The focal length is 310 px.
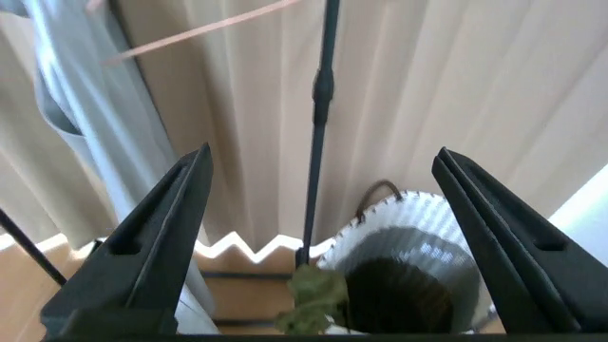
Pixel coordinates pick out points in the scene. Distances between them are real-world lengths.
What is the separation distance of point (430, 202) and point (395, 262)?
28.3 cm

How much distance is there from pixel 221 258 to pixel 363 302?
510 mm

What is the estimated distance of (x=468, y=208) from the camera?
14.0 centimetres

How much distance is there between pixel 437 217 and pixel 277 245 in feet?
1.93

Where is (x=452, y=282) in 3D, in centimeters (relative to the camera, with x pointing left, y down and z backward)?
(-42.7, 31.9, -87.6)

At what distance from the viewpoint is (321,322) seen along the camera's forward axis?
53.2 cm

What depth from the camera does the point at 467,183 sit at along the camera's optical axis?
0.479 ft

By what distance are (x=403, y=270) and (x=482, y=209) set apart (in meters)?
0.90

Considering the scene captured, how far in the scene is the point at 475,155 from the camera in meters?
0.80

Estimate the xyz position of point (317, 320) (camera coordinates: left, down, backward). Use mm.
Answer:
(-25, 259, -531)

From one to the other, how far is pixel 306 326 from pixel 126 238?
48.8 cm

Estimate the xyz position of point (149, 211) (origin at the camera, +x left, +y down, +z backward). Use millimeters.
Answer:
(64, 17, -127)

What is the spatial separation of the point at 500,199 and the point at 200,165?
143 mm

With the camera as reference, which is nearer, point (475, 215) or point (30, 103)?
point (475, 215)

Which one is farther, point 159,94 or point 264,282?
point 264,282

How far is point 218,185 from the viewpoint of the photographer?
0.93 m

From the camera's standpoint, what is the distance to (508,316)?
11.5 cm

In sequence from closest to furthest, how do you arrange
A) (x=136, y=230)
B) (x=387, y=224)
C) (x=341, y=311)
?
(x=136, y=230) → (x=341, y=311) → (x=387, y=224)

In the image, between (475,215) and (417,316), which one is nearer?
(475,215)

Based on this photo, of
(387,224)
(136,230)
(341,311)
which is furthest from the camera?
(387,224)

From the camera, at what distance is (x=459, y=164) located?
15.8 cm

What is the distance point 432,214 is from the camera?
0.78m

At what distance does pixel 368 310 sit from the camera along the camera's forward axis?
3.040 ft
